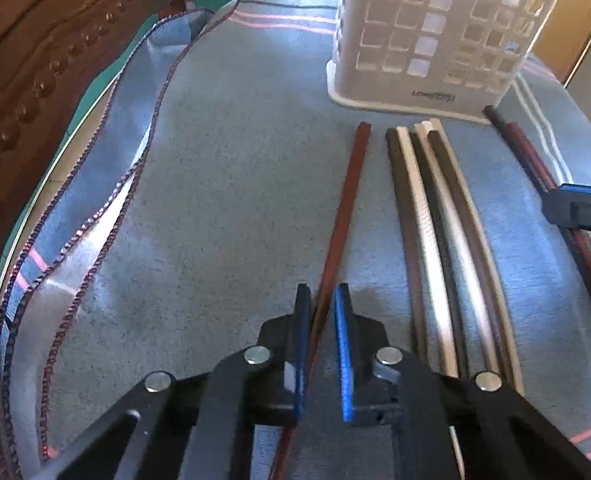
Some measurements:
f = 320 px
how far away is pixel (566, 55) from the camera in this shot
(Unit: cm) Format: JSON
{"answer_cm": 48.8}
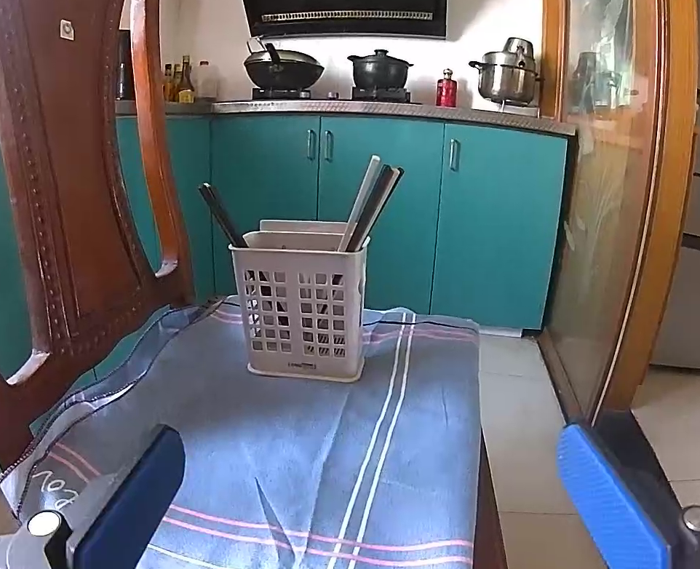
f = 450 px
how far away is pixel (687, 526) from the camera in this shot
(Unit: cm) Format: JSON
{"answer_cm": 5.7}
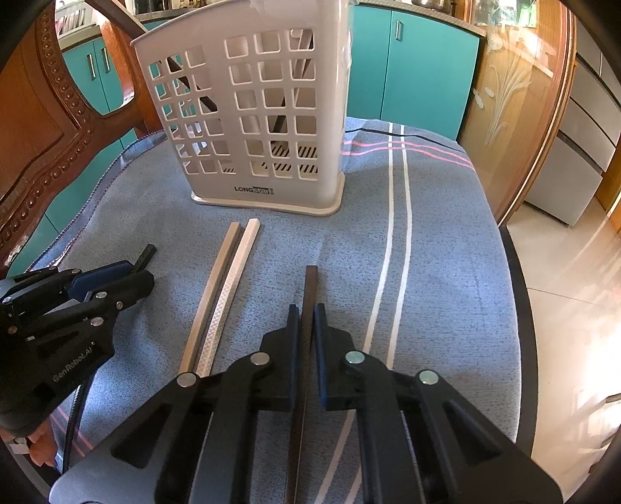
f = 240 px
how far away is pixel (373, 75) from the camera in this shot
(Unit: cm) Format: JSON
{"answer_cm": 83.9}
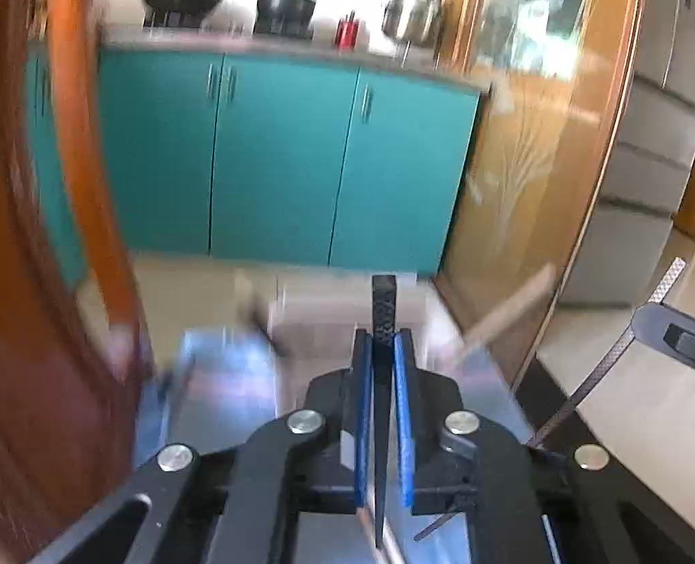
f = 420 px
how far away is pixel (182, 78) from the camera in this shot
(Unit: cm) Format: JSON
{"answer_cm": 105.8}
